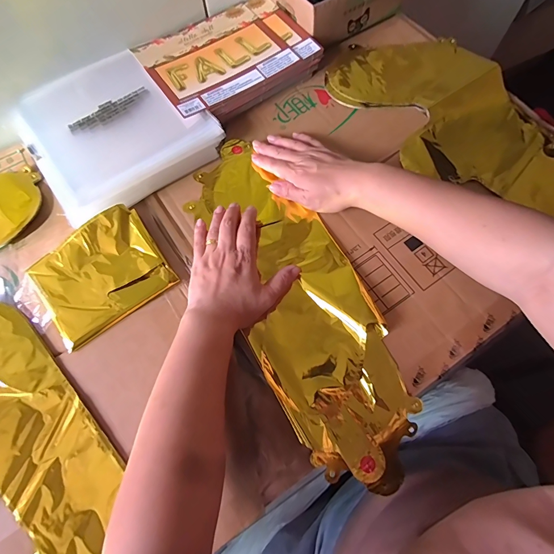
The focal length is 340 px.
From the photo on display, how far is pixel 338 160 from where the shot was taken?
412 mm

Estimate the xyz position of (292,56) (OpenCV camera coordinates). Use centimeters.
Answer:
(2.3, -32.0, 49.2)

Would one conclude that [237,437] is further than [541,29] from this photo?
No

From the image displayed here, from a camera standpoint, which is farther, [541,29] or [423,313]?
[541,29]

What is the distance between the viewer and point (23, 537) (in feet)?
1.051

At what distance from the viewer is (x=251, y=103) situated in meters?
0.492

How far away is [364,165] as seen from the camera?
39.0cm

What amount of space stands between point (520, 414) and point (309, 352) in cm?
66.2

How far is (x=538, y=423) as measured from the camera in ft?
2.381

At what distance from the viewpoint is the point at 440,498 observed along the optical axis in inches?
14.57

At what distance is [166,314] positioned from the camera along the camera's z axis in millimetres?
396

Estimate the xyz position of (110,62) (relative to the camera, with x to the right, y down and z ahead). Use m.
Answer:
(-0.243, -0.314, 0.496)

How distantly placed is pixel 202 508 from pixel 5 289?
1.166 ft

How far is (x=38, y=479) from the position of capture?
1.111 feet

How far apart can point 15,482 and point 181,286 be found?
0.253 m

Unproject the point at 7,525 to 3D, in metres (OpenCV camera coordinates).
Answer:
(-0.256, 0.236, 0.323)

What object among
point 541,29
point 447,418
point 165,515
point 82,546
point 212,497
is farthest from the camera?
point 541,29

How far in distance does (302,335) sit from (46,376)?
28.5cm

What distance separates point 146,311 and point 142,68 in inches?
13.97

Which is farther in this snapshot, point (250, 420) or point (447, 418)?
point (447, 418)

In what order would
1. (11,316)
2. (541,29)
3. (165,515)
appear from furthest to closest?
(541,29), (11,316), (165,515)

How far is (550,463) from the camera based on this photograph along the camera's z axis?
699 mm

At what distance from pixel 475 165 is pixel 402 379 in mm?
307
